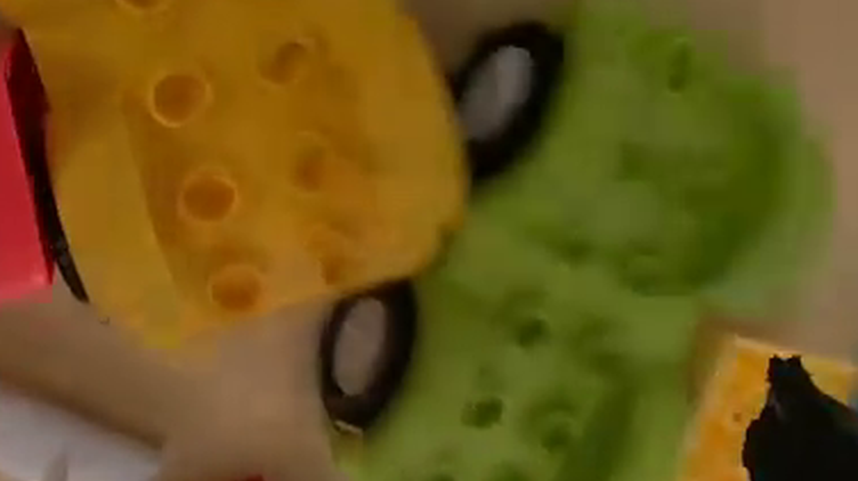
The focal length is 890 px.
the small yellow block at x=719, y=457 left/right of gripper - right
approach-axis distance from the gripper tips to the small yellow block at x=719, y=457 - 2.2 in
